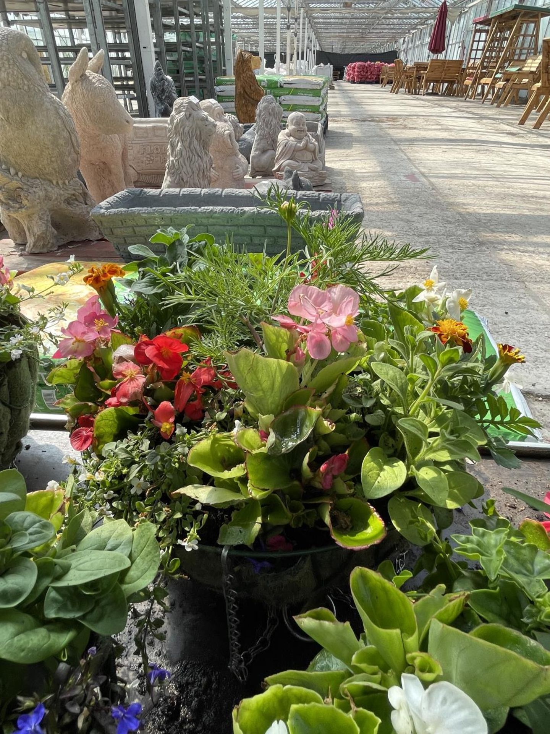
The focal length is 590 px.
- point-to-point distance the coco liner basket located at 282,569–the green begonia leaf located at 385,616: 15.9 cm
